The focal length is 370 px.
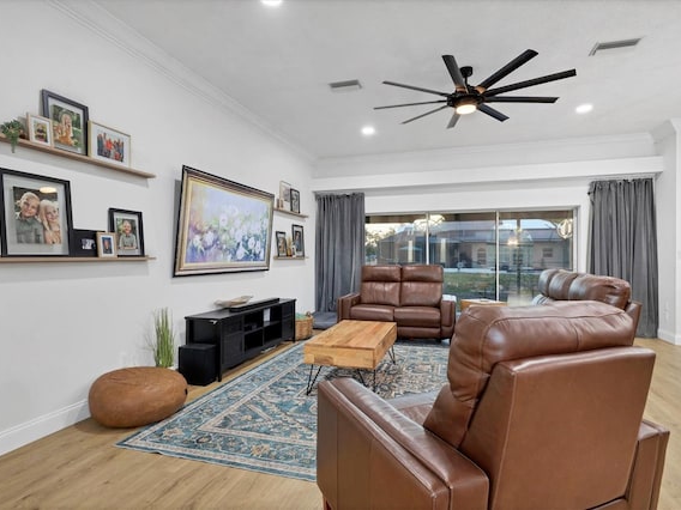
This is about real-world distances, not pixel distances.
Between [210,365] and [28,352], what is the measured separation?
128cm

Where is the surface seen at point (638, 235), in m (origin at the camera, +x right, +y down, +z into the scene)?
(4.10, -0.27, 5.18)

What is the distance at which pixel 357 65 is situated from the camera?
3.30 m

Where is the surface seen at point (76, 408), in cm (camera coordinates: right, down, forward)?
(-175, 102, 245)

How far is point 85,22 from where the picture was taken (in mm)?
2530

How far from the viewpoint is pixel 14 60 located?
2.13 m

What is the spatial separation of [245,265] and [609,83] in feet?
13.8

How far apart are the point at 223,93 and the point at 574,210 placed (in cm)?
526

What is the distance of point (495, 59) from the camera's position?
10.5ft

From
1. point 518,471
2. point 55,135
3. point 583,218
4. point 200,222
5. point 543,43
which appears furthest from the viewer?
point 583,218

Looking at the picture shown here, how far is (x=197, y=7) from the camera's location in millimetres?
2570

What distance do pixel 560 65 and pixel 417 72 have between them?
1.25 meters

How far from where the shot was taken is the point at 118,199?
2.78 metres

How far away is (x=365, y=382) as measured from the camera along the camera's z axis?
314cm

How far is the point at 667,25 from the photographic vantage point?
109 inches

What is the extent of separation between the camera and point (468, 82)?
12.0 ft

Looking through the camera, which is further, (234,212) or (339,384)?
(234,212)

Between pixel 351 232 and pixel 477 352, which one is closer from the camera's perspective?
pixel 477 352

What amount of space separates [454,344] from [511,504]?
1.31 feet

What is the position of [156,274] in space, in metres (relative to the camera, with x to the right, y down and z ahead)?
(-1.55, 0.17, 3.13)

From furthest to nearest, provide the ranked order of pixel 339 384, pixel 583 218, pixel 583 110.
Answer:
pixel 583 218, pixel 583 110, pixel 339 384

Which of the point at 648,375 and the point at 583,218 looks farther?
the point at 583,218

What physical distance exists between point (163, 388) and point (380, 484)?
1.93m
